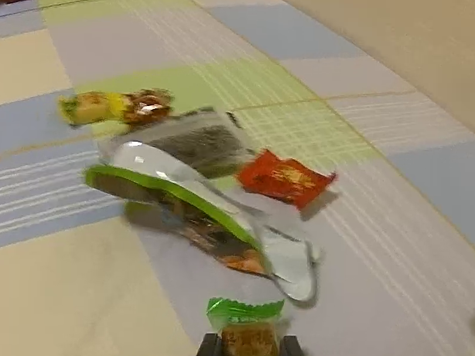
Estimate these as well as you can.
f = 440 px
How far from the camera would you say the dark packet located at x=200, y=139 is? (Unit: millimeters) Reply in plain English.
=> The distance between the lens and the dark packet located at x=200, y=139 is 239 millimeters.
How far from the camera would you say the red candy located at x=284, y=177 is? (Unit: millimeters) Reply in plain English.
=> The distance between the lens and the red candy located at x=284, y=177 is 232 millimeters.
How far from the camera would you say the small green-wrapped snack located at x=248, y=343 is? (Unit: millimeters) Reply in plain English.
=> The distance between the lens and the small green-wrapped snack located at x=248, y=343 is 151 millimeters.
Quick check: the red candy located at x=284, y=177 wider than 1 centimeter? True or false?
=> True
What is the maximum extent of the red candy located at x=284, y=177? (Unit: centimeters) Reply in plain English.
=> A ruler laid along the red candy located at x=284, y=177 would read about 4.6 centimeters.
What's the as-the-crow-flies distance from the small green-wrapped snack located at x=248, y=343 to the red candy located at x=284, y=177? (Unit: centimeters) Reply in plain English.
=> distance from the small green-wrapped snack located at x=248, y=343 to the red candy located at x=284, y=177 is roughly 10.8 centimeters
